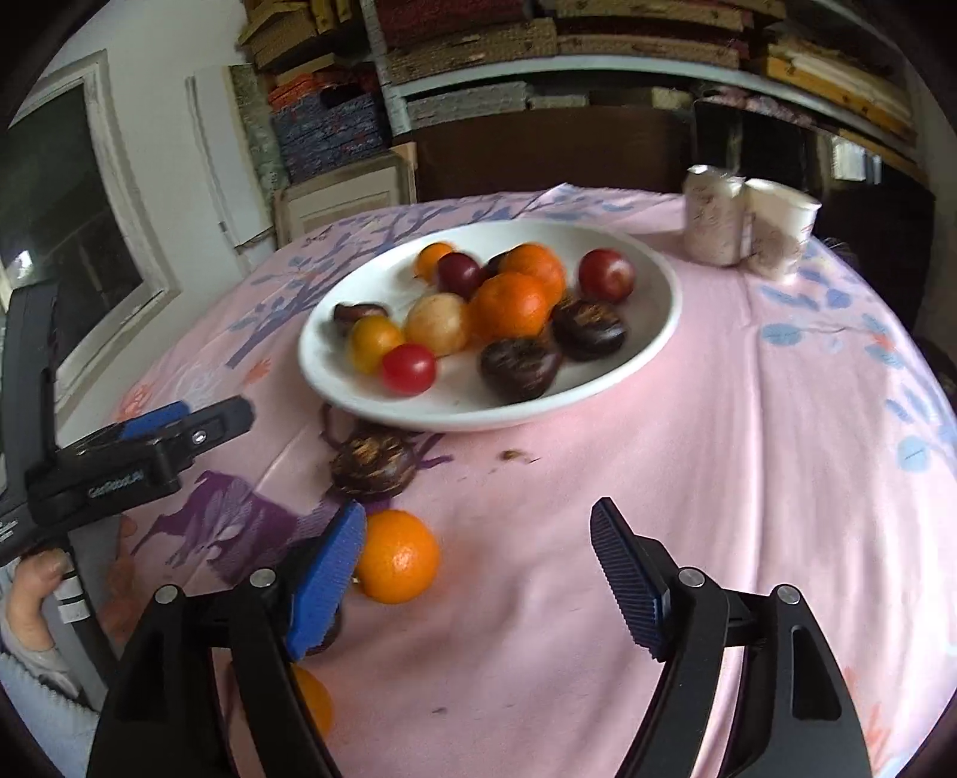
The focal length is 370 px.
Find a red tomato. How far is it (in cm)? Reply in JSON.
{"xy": [410, 363], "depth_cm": 19.0}
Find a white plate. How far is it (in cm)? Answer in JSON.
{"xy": [323, 363], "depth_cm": 21.5}
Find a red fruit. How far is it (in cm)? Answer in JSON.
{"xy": [460, 274], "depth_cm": 25.1}
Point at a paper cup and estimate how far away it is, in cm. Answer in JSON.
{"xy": [776, 239], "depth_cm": 21.7}
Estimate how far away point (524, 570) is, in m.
0.14
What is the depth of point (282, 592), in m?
0.07
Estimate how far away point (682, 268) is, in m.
0.28
